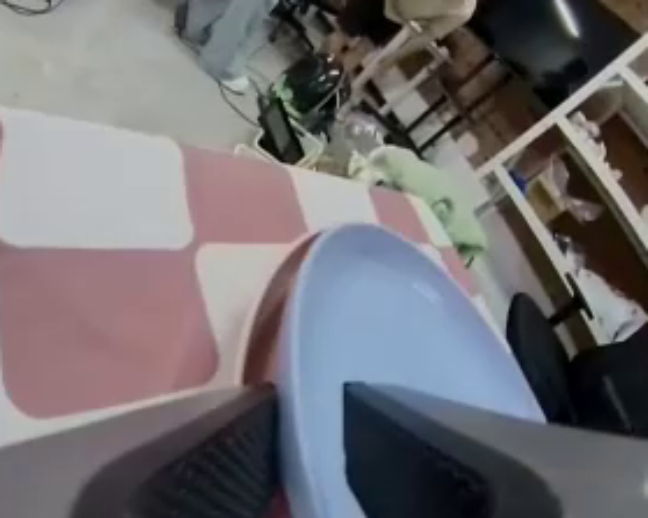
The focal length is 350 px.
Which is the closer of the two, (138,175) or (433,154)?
(138,175)

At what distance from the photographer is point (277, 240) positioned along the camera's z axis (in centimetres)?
20.6

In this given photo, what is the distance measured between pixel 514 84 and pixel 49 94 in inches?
105.93

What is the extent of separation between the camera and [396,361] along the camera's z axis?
0.209 meters

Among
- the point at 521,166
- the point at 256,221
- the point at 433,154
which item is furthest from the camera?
the point at 433,154

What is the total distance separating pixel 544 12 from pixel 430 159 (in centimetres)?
131.7

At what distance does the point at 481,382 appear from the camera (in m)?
0.247

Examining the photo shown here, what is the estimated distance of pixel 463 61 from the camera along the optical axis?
92.36 inches

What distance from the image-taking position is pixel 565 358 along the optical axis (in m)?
1.273

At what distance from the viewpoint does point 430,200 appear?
883 mm

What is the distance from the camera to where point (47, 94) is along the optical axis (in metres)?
0.804

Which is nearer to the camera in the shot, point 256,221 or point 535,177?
point 256,221

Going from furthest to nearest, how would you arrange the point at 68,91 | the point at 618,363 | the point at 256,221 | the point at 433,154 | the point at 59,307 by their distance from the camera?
the point at 433,154
the point at 618,363
the point at 68,91
the point at 256,221
the point at 59,307

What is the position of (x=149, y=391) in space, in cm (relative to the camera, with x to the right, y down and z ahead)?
(-6.4, 5.0, 12.0)

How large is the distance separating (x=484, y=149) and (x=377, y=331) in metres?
2.577

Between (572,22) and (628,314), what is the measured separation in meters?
1.643

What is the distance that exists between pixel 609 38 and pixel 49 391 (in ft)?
8.037

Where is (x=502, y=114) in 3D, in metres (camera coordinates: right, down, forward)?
(1.308, -1.021, 2.239)

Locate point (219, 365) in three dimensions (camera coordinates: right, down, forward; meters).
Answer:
(-0.044, 0.046, 0.144)

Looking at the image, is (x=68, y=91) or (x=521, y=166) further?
(x=521, y=166)

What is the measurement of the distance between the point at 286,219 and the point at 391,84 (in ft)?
9.974

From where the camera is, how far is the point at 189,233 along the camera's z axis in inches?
6.52

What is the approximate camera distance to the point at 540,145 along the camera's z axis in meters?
1.974
